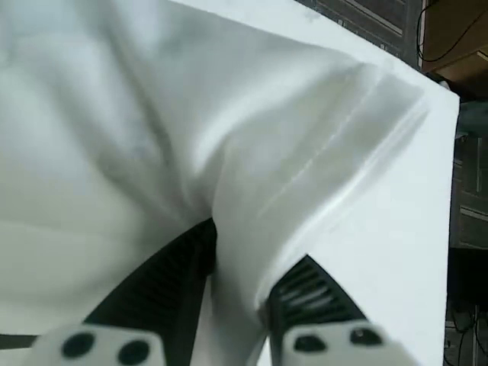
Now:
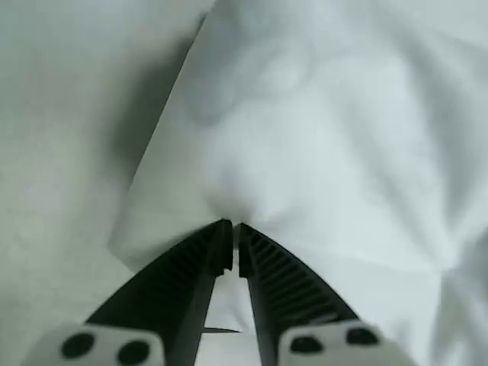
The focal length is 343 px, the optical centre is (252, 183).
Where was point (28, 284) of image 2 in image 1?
out of view
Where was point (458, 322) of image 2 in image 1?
hidden
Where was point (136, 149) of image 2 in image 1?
out of view
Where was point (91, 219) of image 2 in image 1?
out of view
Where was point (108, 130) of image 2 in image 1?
out of view
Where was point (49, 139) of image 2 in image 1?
out of view
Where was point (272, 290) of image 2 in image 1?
on the gripper
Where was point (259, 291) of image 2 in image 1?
on the gripper
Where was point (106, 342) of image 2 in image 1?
on the gripper
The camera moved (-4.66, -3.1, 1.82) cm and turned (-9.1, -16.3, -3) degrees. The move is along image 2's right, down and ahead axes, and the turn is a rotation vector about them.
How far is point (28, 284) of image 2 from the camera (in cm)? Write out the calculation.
Match in image 1: out of view, so can't triangulate
Depth by eye ≈ 19.2 cm
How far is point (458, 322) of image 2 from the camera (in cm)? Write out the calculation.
Match in image 1: hidden, so can't triangulate
Depth by eye ≈ 21.0 cm
